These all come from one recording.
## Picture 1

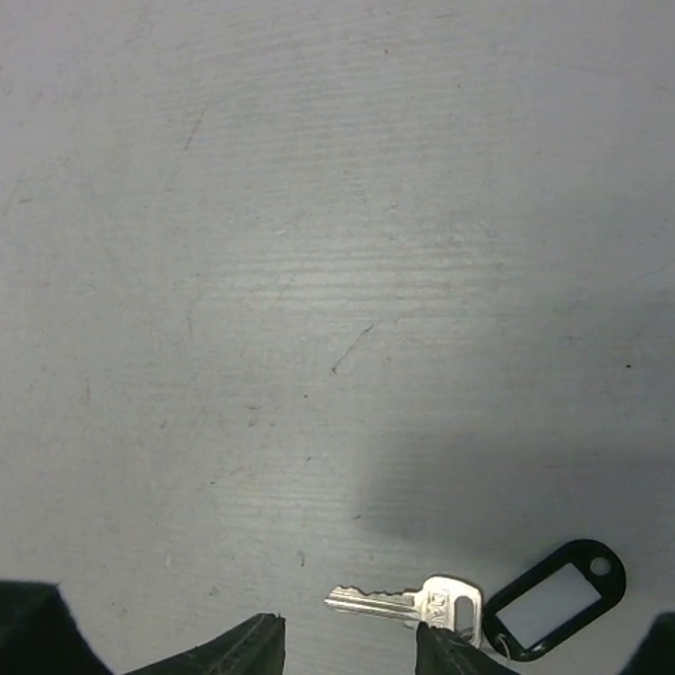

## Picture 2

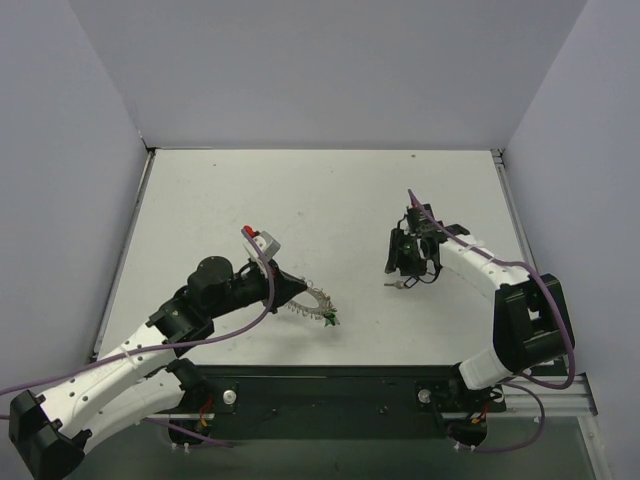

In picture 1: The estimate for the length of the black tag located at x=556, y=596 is 46 mm.
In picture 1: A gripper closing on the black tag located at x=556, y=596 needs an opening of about 22 mm.
